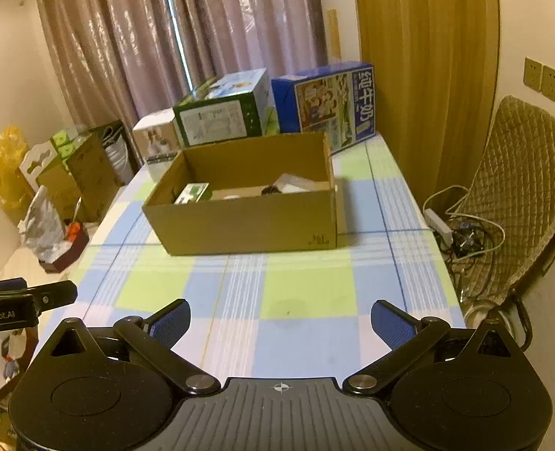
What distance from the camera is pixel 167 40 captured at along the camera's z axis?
1264 millimetres

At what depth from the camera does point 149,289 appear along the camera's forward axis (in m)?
0.479

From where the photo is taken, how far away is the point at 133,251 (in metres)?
0.570

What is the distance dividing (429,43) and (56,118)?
2.362 meters

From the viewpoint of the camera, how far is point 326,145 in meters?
0.506

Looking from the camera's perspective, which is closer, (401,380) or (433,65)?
(401,380)

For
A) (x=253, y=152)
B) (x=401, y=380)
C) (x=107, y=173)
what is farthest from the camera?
(x=107, y=173)

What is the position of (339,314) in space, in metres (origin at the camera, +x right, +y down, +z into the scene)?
(0.091, 0.132, 0.389)

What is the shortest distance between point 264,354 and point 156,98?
1.732 metres

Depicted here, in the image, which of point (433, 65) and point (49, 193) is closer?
point (433, 65)

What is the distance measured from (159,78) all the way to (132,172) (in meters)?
0.682

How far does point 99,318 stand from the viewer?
1.433ft

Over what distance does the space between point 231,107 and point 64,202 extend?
1.134 m

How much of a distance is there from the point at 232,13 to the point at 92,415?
1.689m

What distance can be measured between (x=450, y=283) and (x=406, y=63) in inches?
25.53

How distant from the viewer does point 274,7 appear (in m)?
1.190

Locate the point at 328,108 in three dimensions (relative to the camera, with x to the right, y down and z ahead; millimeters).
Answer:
(124, -291, 634)

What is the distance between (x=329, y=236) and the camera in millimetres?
466

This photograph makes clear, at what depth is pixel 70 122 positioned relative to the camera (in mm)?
1564

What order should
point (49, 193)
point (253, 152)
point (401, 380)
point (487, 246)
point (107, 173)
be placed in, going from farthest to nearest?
point (107, 173) > point (49, 193) > point (487, 246) > point (253, 152) > point (401, 380)

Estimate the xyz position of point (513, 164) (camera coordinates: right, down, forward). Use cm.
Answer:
(70.2, -19.0, 58.7)

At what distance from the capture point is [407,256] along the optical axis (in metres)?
0.444

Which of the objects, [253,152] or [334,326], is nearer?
[334,326]
